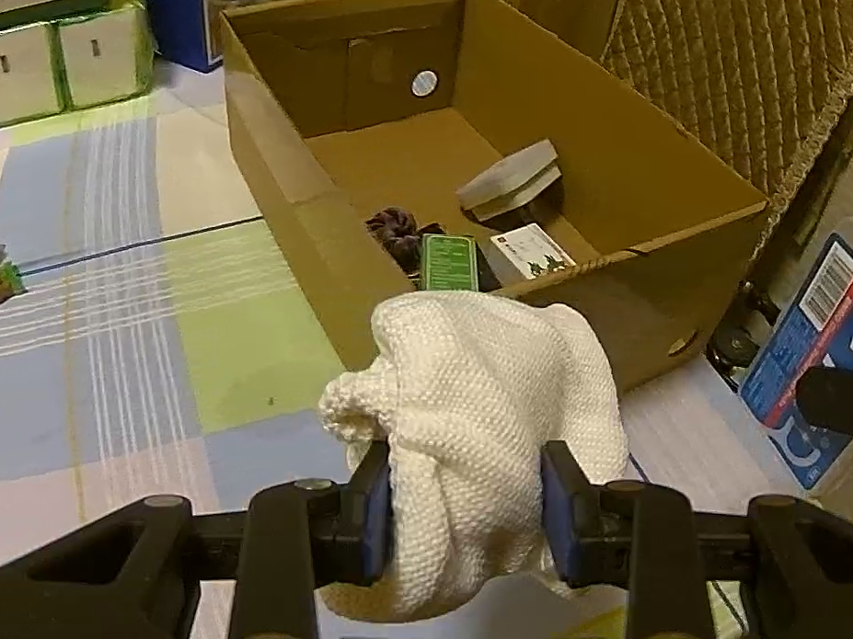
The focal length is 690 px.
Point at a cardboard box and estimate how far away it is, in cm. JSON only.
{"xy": [365, 101], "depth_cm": 57.3}
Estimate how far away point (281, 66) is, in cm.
50.8
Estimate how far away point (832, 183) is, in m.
0.821
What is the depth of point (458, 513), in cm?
13.1
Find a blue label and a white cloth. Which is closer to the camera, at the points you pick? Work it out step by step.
Blue label: at (847, 321), depth ≈ 19.6 cm
White cloth: at (473, 383), depth ≈ 13.8 cm
Compare the depths: 13.8 < 19.6
Closer to the camera: white cloth
